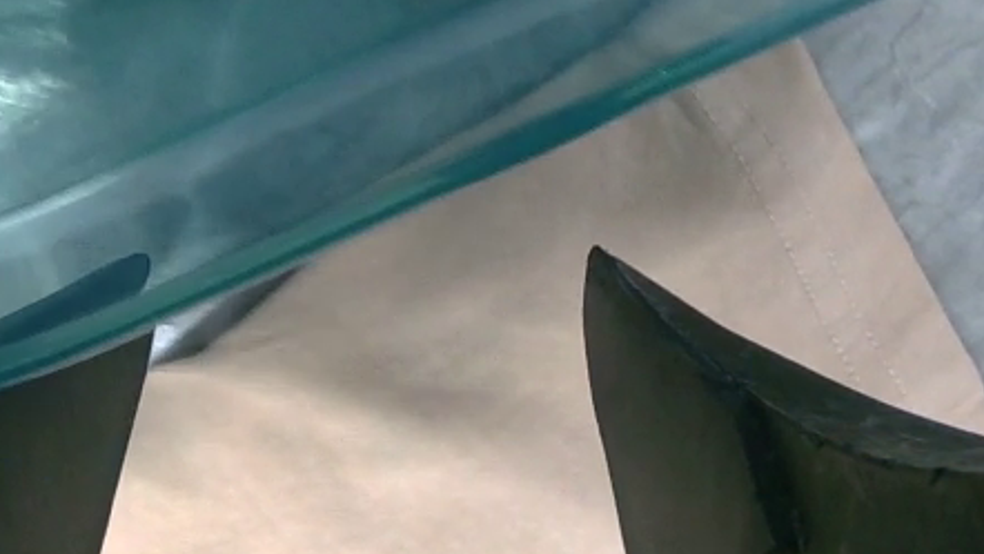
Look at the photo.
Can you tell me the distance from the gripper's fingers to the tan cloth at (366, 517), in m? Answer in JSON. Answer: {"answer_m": 0.061}
